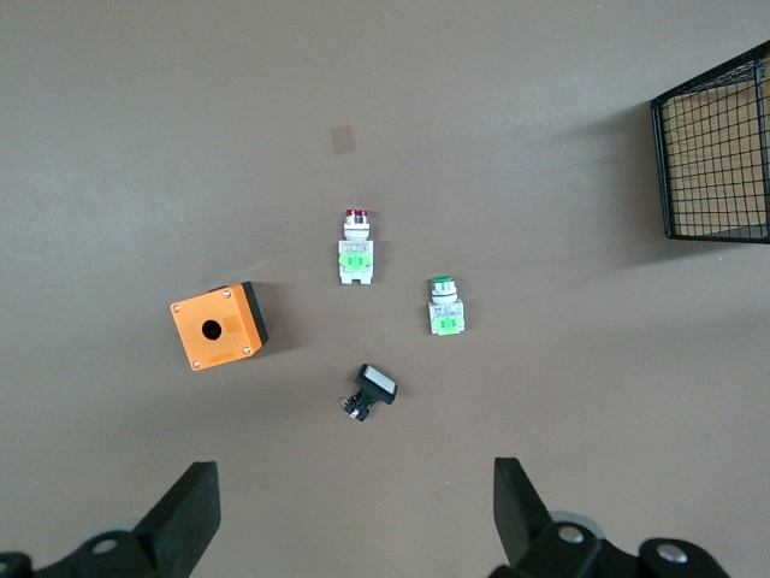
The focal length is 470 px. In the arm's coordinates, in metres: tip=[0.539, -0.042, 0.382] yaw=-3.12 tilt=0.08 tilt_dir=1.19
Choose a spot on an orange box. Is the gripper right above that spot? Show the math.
Orange box: pixel (220, 325)
Going straight down, the gripper lands at: (390, 294)
Gap right in the picture ≈ -0.179 m
Gap up in the picture ≈ -0.021 m
Picture right, in the arm's axes = (cos(yaw), sin(yaw)) = (cos(-3.12), sin(-3.12)) = (-1.000, -0.022)
Picture up, in the arm's axes = (-sin(yaw), cos(yaw)) = (0.022, -1.000)
Move = gap right · picture right + gap up · picture up = -0.179 · (-1.000, -0.022) + (-0.021) · (0.022, -1.000) = (0.179, 0.025) m
Goal = tip + move = (0.539, -0.042) + (0.179, 0.025) = (0.718, -0.017) m
Distance to move = √(0.179² + 0.025²) = 0.181 m
Lined up (within 0.02 m)? 0.181 ≥ 0.02, so no
